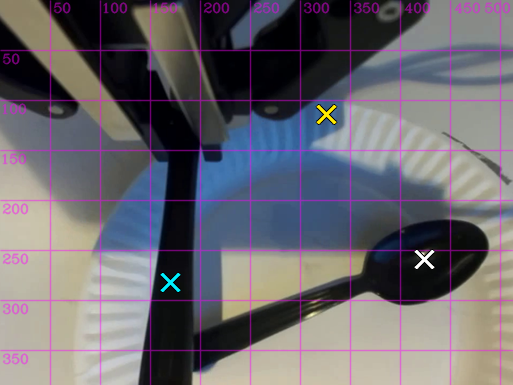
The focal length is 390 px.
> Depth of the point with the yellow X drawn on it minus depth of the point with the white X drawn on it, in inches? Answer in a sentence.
The point with the yellow X drawn on it is 1.5 inches farther back.
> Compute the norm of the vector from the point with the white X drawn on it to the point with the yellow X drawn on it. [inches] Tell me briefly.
Straight line: 3.6 inches.
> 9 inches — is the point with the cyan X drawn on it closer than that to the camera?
Yes
